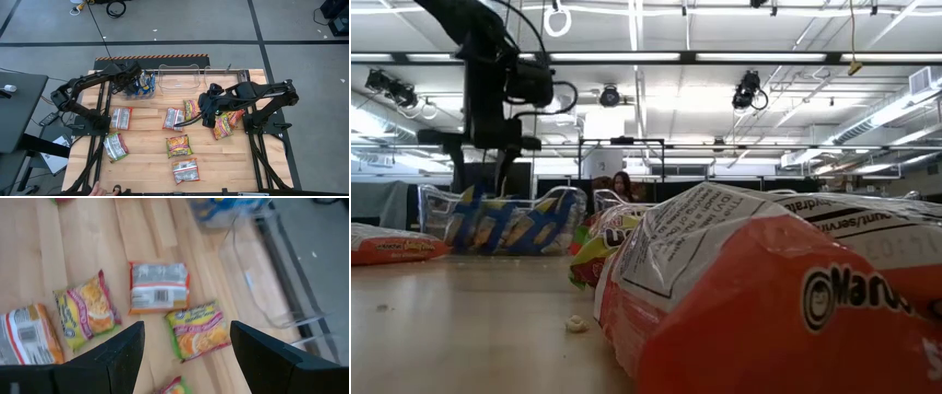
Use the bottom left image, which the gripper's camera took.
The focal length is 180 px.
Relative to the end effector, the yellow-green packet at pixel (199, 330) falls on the right.
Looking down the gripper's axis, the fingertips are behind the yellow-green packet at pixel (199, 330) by 22.9 cm.
